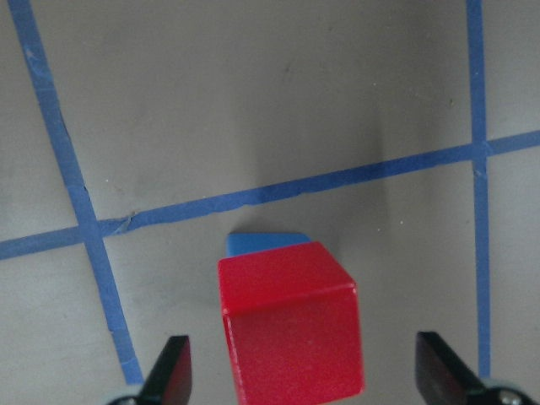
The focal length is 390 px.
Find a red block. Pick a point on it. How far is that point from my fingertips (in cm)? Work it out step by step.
Where the fingertips would meet: pixel (300, 343), depth ~ 16.0 cm
Red block: pixel (289, 301), depth ~ 13.9 cm
Ahead = object depth - fingertip depth = 13.9 - 16.0 = -2.1 cm
Right of the fingertips ~ -0.5 cm
Down from the fingertips ~ -2.3 cm
Straight-line distance = sqrt(ahead**2 + right**2 + down**2) = sqrt((-2.1)**2 + (-0.5)**2 + (-2.3)**2) = 3.2 cm
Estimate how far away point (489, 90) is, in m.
0.24
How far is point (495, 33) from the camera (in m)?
0.23
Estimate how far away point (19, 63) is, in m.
0.19
